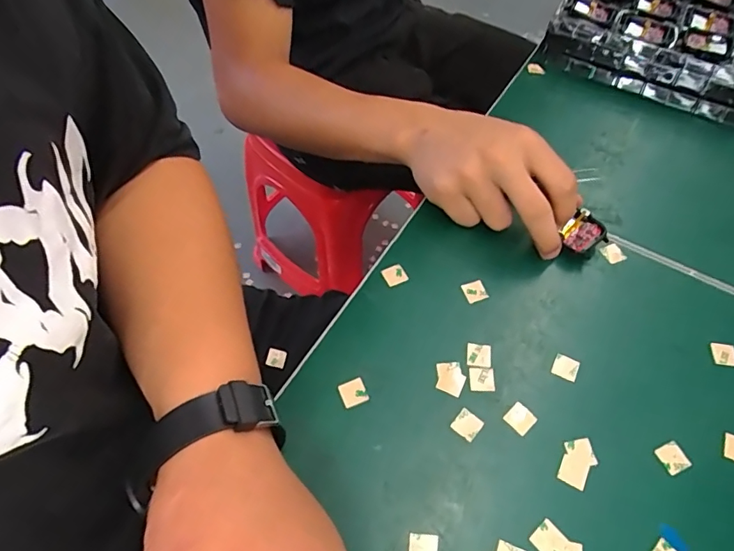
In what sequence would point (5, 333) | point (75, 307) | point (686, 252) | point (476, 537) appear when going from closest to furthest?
point (5, 333) → point (75, 307) → point (476, 537) → point (686, 252)

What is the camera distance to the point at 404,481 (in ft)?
0.889

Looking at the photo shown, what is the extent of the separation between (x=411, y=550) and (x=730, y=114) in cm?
46.2

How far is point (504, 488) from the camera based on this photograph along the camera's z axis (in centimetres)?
26.8

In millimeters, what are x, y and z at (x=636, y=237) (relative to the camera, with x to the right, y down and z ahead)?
(209, -29, 362)

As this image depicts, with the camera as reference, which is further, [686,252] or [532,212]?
[686,252]

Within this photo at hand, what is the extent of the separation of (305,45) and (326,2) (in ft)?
0.190

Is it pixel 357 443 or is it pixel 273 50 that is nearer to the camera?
pixel 357 443

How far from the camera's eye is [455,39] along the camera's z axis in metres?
0.719

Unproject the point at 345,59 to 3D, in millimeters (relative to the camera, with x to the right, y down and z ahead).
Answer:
(-28, -295, 663)

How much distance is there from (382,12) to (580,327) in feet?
1.833

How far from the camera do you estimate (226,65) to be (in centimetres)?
51.9

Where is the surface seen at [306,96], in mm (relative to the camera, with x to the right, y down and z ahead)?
(-57, -173, 471)

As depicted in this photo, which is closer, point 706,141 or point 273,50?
point 706,141

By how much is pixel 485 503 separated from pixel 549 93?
382 mm

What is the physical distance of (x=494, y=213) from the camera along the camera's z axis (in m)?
0.345

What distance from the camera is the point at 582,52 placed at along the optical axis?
46.6 cm

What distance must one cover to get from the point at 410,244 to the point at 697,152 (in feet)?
0.928

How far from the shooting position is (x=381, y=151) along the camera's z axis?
1.370ft

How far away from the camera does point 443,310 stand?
33.5 cm

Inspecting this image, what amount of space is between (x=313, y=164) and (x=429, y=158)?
40.9 cm

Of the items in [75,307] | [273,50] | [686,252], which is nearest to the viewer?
[75,307]

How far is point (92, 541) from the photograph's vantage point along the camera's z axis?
257 millimetres
